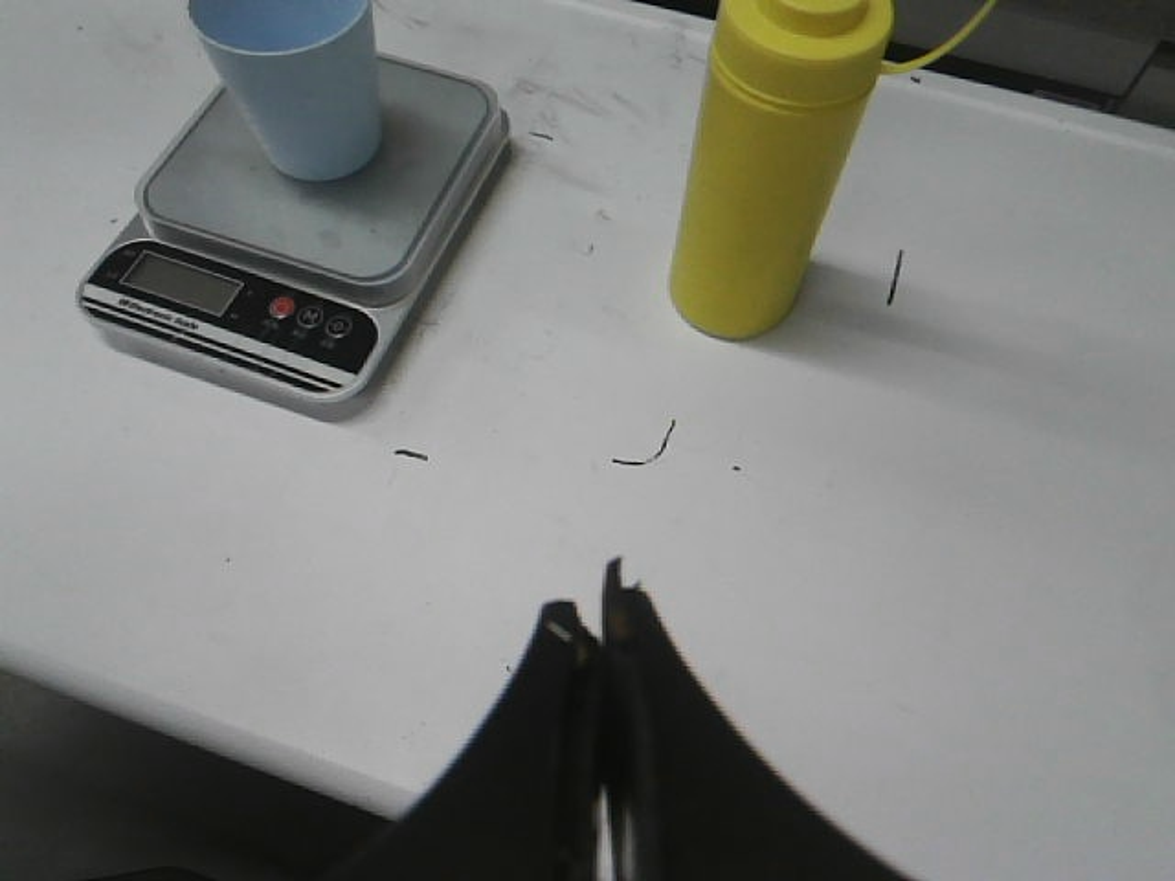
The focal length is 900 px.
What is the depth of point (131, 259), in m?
0.435
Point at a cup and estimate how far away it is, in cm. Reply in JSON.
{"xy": [290, 59], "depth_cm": 36.5}
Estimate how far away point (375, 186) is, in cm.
44.2
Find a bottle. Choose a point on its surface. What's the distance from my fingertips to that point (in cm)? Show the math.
Where the fingertips would meet: pixel (605, 667), depth ≈ 11.7 cm
Bottle: pixel (794, 72), depth ≈ 31.2 cm
Ahead = object depth - fingertip depth = 31.2 - 11.7 = 19.5 cm
Right of the fingertips ≈ 7.0 cm
Down from the fingertips ≈ -15.1 cm
Distance = √(ahead² + right² + down²) = √(19.5² + 7.0² + (-15.1)²) = 25.6 cm
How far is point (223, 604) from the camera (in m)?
0.374
